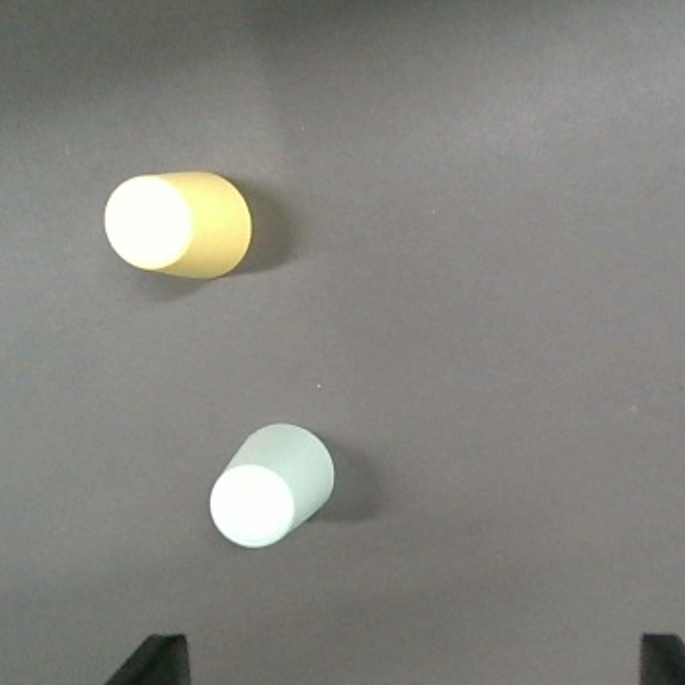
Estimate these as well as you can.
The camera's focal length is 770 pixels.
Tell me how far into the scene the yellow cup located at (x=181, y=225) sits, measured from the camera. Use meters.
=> Roughly 0.474 m from the viewpoint.
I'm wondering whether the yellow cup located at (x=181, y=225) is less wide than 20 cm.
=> Yes.
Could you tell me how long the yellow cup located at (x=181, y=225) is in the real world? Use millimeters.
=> It's about 101 mm long.
